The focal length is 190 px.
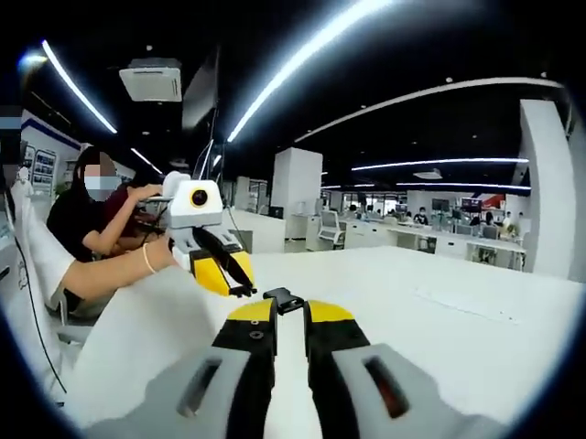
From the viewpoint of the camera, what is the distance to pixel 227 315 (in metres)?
0.26

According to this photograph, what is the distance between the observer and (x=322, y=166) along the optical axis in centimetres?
590.9

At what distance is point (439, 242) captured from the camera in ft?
5.79

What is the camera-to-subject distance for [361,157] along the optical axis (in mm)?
5259

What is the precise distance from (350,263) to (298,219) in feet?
14.17

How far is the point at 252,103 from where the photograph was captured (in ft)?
9.45

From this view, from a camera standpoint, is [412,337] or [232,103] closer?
[412,337]

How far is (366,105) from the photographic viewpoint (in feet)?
8.74

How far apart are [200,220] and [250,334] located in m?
0.21

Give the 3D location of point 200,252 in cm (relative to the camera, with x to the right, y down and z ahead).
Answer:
(-10.2, 3.8, 19.4)

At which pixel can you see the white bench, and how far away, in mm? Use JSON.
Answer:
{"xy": [439, 320], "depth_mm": 228}

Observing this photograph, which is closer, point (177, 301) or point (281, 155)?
point (177, 301)

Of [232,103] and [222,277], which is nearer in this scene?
[222,277]

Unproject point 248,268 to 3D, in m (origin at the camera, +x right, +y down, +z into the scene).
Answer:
(-0.047, 0.054, 0.198)

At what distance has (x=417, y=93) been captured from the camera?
1.89 m

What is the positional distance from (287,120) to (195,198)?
413.2 centimetres

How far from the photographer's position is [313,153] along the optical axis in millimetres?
5418

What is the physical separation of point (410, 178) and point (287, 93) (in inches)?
174.05
